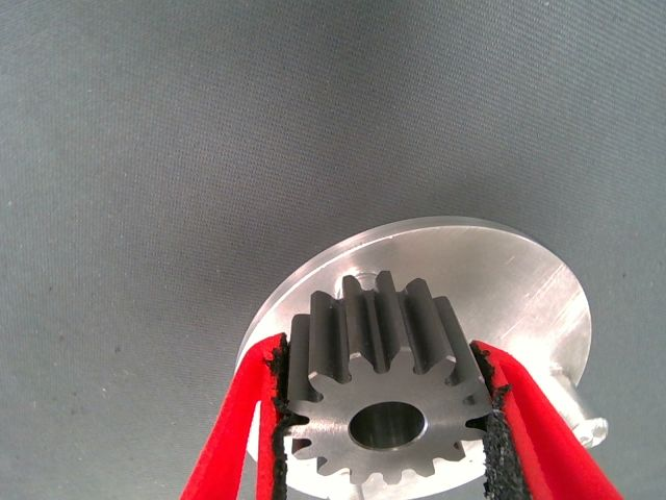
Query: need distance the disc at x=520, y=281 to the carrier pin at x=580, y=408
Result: Roughly 5.2 centimetres.
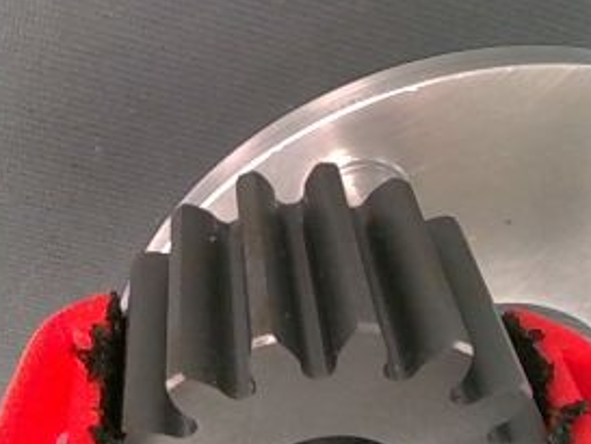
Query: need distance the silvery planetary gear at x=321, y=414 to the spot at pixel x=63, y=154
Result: Roughly 7.0 centimetres.
